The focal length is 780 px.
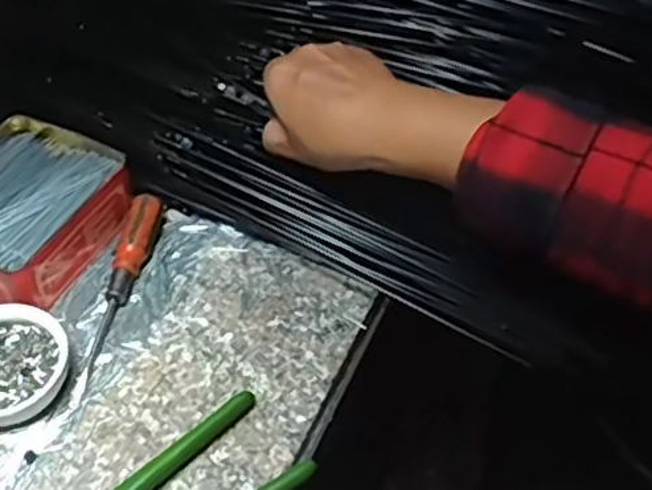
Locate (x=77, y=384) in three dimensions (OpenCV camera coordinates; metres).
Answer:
(-0.145, 0.082, 0.452)

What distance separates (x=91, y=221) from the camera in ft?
1.655

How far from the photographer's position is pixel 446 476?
98.0 cm

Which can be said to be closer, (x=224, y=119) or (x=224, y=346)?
(x=224, y=346)

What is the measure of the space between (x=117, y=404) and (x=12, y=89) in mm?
270

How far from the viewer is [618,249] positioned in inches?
15.65

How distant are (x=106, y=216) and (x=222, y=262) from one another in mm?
83

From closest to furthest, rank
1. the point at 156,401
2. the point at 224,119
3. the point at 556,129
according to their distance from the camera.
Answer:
the point at 556,129, the point at 156,401, the point at 224,119

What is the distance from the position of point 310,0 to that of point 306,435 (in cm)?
31.9

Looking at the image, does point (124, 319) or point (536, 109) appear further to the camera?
point (124, 319)

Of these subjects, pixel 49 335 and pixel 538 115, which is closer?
pixel 538 115

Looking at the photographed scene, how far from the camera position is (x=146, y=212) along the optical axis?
20.50 inches

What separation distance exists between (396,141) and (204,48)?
0.684ft

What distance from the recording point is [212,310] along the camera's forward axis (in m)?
0.498

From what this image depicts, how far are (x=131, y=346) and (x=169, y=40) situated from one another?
0.236 metres

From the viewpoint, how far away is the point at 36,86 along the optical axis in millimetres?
577

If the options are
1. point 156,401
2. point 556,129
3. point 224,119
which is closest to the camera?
point 556,129

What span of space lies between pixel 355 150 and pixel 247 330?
132mm

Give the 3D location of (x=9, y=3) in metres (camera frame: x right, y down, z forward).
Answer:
(-0.249, -0.190, 0.606)

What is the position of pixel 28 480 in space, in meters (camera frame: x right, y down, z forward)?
(-0.160, 0.126, 0.414)

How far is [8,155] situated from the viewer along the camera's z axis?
1.747 ft

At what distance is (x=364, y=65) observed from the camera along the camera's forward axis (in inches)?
18.64

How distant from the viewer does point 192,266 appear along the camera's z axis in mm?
523
